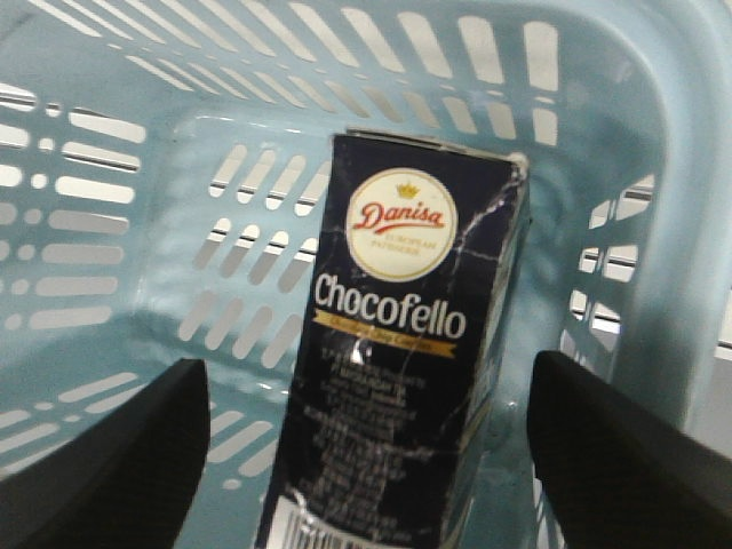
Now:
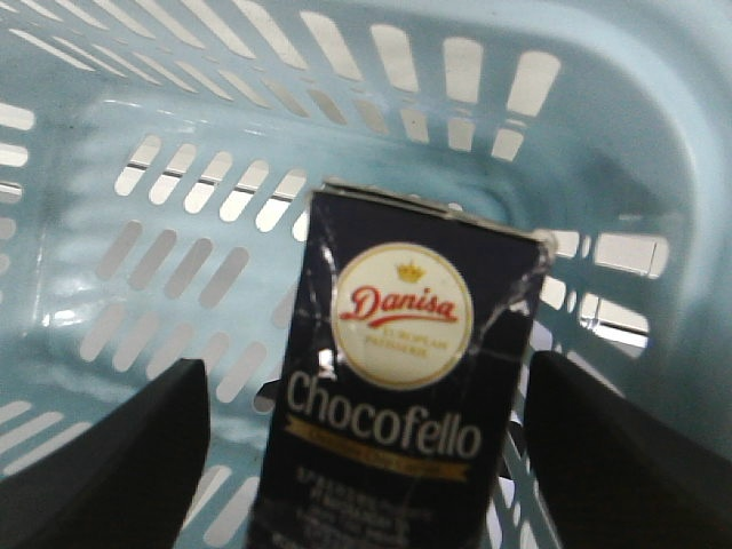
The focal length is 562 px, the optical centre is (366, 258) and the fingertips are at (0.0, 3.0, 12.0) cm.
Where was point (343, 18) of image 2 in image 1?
[375, 10]
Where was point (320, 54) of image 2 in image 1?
[365, 48]
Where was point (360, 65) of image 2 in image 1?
[399, 56]
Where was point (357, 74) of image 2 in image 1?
[399, 66]
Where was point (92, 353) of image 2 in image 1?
[188, 334]
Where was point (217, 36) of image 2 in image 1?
[284, 42]
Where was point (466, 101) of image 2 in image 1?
[495, 82]
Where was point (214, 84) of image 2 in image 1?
[287, 91]
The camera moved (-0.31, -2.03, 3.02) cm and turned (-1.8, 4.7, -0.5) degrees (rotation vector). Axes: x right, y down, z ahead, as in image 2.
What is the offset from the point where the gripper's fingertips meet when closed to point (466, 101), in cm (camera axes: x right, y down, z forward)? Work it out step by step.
In image 1: (495, 82)
Lens distortion: small
With the camera's turn undone = (495, 82) rotated by (1.8, -4.7, 0.5) degrees = (450, 66)
Parallax in y = 66 - 101 = -35 px
Pixels from centre = 66 - 258 = -192 px
Depth = (focal length · move down - pixels from centre · move ahead) / parallax = (562 · (-2.03) - (-192) · 3.02) / (-35) = (-1140.86 - (-579.84)) / (-35) = -561.02 / (-35) = 16.0 cm
Right of the camera = (x - centre x) · depth / focal length = (466 - 366) · 16.0 / 562 = 2.8 cm
Down from the camera = (y - centre y) · depth / focal length = (101 - 258) · 16.0 / 562 = -4.5 cm
From the fingertips = (right, down, depth) - fingertips = (2.8, -4.5, 16.0) - (0.0, 3.0, 12.0) = (2.8, -7.5, 4.0) cm
Would closing now pinch that exact spot? no
